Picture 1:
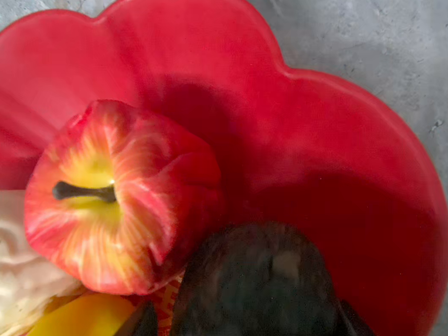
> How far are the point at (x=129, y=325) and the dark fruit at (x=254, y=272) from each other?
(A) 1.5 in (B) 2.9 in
A
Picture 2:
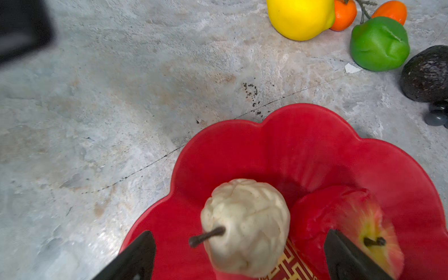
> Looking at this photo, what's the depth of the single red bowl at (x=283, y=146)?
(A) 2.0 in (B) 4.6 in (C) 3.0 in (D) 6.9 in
D
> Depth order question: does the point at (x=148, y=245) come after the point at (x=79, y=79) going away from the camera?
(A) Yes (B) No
B
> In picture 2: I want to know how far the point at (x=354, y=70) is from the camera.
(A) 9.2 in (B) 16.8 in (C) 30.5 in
A
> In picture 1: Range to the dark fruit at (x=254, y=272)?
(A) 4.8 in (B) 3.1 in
B
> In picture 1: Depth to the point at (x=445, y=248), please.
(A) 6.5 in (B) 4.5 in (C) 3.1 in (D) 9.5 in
C
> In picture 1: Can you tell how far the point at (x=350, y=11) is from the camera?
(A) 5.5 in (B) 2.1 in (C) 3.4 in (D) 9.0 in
A
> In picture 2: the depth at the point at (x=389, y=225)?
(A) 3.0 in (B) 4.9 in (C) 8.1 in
B
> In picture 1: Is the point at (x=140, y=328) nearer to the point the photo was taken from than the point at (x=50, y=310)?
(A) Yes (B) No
A
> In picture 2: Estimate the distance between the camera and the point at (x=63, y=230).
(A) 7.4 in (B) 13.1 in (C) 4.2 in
A
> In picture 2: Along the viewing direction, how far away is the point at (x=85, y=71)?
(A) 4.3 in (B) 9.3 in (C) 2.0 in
B
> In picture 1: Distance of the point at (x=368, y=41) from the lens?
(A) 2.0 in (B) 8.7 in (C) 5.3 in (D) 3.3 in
C
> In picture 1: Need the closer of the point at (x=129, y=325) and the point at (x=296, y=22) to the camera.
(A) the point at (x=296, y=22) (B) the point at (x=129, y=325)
B
